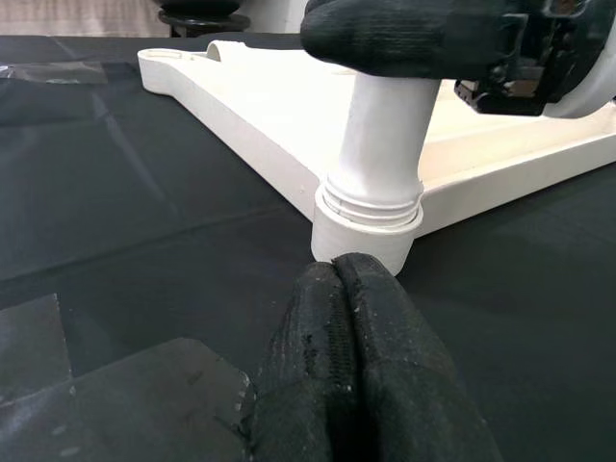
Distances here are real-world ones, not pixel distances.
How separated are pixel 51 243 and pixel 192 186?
0.309ft

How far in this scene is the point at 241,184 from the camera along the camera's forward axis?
0.947 feet

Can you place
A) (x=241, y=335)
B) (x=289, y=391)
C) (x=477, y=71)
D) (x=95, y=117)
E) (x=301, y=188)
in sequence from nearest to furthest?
(x=289, y=391) → (x=477, y=71) → (x=241, y=335) → (x=301, y=188) → (x=95, y=117)

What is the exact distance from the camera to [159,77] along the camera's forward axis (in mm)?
398

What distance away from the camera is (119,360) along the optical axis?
0.166 m

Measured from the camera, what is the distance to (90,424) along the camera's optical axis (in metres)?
0.140

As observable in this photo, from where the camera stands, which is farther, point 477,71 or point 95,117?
point 95,117

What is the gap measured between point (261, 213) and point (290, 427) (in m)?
0.215

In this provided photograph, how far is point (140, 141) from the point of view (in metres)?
0.328

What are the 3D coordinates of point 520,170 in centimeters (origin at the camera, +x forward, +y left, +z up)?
(26.1, -14.2, 4.2)

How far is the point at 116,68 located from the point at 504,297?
500mm

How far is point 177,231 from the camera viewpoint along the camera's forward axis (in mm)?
246

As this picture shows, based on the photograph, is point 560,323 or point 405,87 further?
point 560,323

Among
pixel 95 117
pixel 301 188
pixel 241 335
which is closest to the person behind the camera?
pixel 241 335

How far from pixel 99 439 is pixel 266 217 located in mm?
155

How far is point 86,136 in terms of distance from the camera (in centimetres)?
32.7

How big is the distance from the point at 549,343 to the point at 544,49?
145mm

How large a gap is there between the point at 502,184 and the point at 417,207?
10.3cm

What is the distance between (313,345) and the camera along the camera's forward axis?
6.4 centimetres

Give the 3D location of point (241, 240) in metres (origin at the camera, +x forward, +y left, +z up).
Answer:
(0.242, 0.039, -0.004)

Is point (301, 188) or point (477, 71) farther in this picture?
point (301, 188)

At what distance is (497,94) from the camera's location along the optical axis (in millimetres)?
149

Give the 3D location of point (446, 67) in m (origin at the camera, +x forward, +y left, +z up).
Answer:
(0.126, -0.045, 0.053)
